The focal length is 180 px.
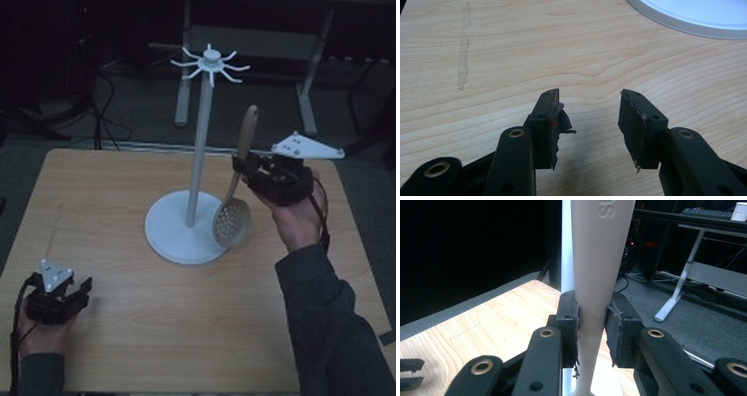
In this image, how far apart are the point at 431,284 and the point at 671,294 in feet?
6.32

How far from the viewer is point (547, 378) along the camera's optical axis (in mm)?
51

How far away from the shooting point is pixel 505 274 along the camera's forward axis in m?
1.60

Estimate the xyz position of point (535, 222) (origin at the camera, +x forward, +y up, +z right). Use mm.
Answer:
(1605, 690, -338)

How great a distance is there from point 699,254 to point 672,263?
453 mm

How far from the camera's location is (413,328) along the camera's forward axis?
48.90 inches

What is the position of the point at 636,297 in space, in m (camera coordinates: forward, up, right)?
(1.610, 0.008, 0.582)

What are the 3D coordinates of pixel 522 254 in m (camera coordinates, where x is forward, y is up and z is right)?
(1.646, 0.410, -0.468)

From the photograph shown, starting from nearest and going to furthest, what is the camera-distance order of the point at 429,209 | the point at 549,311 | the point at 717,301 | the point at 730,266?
1. the point at 549,311
2. the point at 429,209
3. the point at 730,266
4. the point at 717,301

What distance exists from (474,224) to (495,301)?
38.46 inches

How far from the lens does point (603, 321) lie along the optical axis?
0.313 feet

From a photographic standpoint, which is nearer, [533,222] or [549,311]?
[549,311]

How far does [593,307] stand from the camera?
0.09 m

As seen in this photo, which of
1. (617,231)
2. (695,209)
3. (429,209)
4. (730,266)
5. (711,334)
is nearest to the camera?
(617,231)

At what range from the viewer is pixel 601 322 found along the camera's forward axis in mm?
95

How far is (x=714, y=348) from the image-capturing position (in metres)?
1.13

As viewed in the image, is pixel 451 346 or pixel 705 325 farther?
pixel 705 325

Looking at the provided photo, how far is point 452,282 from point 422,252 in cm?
27.1

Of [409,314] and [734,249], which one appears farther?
[734,249]

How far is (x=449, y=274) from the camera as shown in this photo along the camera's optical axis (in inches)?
49.88

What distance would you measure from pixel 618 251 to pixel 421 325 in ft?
5.37

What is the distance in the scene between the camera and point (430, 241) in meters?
1.11

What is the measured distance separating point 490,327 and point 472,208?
3.609 ft
